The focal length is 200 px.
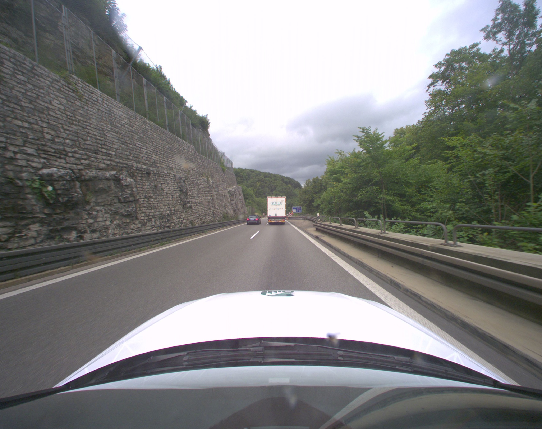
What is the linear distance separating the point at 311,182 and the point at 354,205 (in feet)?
130

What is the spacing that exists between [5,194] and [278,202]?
23007 mm

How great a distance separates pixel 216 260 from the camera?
6.72 metres

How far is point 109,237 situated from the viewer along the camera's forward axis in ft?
26.9

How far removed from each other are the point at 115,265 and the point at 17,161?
3864 mm

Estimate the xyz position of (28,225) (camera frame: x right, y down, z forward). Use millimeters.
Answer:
(-6751, 315, 5565)

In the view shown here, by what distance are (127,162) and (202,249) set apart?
610cm

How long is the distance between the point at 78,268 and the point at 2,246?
1.60 meters

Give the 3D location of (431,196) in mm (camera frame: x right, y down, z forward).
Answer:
(10828, -1147, 14044)

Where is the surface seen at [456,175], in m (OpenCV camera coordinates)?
(9.02, -1.84, 10.08)

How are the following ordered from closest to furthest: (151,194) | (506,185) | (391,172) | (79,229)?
(79,229) → (506,185) → (151,194) → (391,172)

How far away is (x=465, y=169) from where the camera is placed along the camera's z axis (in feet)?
28.4

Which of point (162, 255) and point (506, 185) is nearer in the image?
point (162, 255)

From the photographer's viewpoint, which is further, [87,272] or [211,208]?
[211,208]

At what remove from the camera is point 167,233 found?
11460 millimetres

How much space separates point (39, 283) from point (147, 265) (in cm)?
219

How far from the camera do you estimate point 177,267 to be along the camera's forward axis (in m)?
5.94

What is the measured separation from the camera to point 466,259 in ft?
10.1

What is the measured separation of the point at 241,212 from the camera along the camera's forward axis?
42.0 metres

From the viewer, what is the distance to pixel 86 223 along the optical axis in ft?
24.1

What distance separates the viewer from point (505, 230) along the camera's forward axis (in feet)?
18.9

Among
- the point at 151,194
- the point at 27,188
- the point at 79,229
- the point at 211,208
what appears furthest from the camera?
the point at 211,208
